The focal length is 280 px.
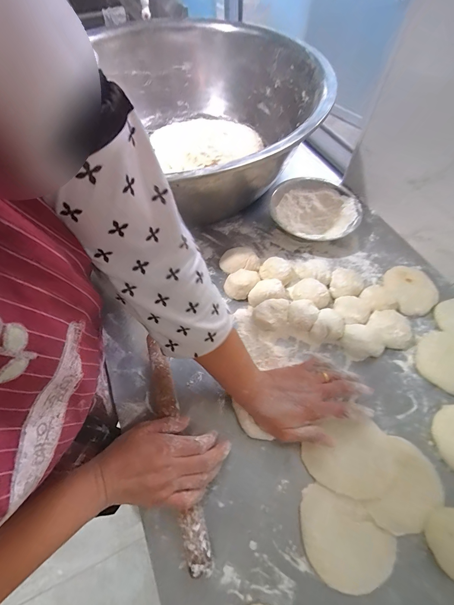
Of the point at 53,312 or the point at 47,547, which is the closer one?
the point at 53,312

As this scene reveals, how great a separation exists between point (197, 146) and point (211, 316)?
50.5 cm

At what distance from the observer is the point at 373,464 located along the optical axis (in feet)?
1.139

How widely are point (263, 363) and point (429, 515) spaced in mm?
261

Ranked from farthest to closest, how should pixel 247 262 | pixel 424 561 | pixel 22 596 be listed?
pixel 22 596, pixel 247 262, pixel 424 561

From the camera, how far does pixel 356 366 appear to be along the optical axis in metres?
0.425

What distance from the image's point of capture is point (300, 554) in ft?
1.025

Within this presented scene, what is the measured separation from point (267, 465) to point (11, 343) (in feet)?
1.076

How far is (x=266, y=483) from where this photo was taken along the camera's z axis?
0.347 m

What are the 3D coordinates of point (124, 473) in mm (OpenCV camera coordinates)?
(-113, 190, 306)

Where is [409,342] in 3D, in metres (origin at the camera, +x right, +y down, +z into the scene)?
(0.285, 0.063, 0.432)

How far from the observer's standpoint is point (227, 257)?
1.656 ft

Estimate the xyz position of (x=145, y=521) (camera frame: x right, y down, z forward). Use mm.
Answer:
(-96, 259, 327)

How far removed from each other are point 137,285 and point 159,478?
0.723ft

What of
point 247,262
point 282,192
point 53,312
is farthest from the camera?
point 282,192

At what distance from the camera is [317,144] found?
2.932 ft

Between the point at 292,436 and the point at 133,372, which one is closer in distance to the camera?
the point at 292,436

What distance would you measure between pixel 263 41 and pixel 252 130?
188 millimetres

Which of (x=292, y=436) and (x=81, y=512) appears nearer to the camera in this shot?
(x=81, y=512)

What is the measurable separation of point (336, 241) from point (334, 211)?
6.4 centimetres

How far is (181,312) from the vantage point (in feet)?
0.893

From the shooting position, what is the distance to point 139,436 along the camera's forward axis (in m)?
0.327

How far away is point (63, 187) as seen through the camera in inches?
6.44
